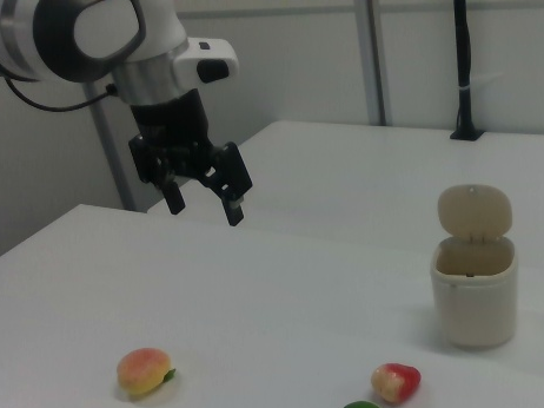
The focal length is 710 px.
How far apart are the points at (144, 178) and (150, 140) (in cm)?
10.1
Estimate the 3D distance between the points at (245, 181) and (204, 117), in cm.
8.3
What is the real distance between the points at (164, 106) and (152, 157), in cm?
10.8
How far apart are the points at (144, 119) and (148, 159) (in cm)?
10.3
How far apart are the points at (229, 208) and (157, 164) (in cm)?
11.7
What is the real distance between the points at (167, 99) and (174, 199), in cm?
16.4
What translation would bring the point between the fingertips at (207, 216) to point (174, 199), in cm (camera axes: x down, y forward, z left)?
-2.1, 0.6, 4.2
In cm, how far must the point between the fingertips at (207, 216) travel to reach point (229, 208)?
5.6
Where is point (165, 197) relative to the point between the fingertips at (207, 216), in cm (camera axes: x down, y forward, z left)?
-2.3, -0.3, 5.1
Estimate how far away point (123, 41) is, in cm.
65.6
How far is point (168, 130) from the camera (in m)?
0.77
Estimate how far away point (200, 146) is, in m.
0.80
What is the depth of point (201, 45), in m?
0.76
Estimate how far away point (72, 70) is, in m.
0.63
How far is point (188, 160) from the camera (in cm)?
80.9
